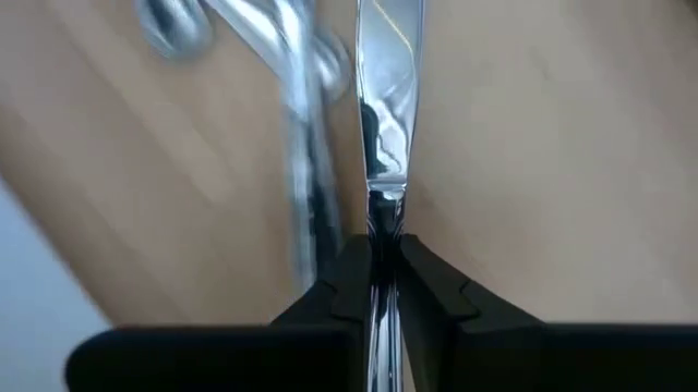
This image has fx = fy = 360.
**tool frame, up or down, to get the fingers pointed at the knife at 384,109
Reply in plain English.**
To aim directly at the knife at 384,109, the end effector must shift, in its own frame, up.

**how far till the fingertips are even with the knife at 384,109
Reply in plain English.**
For the fingertips to be even with the knife at 384,109, the arm must advance 17 mm.

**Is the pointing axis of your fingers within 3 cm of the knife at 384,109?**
No

